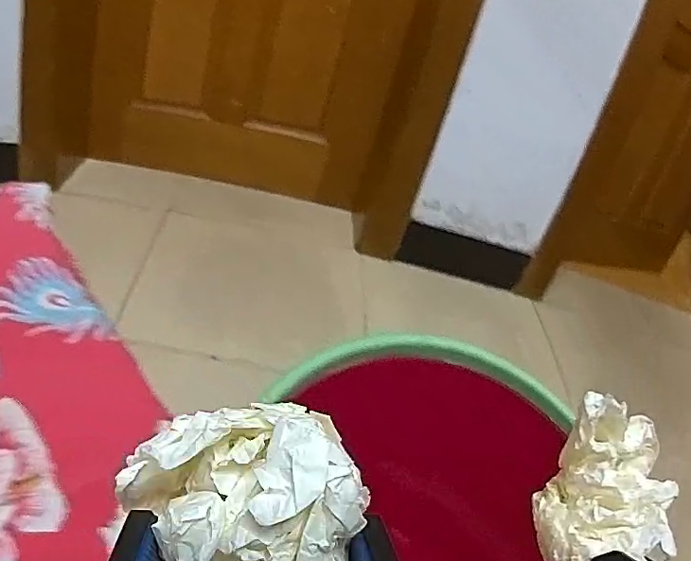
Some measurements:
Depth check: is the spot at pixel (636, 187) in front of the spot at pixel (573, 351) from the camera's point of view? no
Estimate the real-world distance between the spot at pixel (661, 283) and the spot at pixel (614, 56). 1.12 meters
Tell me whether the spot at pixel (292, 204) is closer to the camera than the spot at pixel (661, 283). yes
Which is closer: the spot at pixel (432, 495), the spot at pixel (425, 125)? the spot at pixel (432, 495)
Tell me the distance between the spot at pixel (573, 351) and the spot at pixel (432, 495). 1.15 meters
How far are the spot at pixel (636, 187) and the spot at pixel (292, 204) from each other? 1.13 meters
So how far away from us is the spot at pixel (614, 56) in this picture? 1.19 meters
